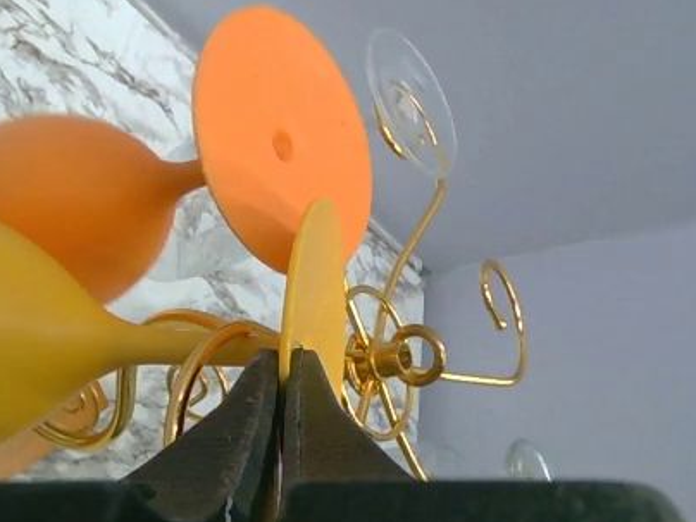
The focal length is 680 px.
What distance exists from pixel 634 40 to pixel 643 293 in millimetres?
368

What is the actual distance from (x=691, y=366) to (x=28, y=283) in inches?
32.71

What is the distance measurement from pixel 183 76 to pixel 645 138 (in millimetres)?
506

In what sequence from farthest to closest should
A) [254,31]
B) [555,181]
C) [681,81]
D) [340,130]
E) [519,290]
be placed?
[519,290]
[555,181]
[681,81]
[340,130]
[254,31]

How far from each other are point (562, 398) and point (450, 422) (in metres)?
0.159

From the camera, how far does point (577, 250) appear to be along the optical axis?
3.185 feet

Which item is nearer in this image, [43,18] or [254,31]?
[254,31]

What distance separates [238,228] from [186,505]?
0.101 metres

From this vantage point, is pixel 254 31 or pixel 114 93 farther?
pixel 114 93

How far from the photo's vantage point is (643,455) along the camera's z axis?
79.8cm

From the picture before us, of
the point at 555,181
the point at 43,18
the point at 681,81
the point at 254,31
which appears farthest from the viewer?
the point at 555,181

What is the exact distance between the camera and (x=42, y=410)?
0.488 feet

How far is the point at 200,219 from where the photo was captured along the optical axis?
628mm

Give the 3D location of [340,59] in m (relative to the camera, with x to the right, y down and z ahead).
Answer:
(-0.009, -0.208, 0.702)

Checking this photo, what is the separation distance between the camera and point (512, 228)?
3.142 feet

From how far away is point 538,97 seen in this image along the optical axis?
2.374 feet

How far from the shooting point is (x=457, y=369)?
990 mm

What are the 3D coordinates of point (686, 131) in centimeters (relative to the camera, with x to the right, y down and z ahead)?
(36.8, -14.0, 75.0)

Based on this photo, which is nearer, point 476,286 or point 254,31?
point 254,31

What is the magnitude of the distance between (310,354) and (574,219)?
846 mm

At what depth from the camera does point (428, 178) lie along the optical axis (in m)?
0.873

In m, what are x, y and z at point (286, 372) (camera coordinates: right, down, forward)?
(-0.012, 0.021, 0.128)

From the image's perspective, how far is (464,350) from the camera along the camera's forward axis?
999 millimetres
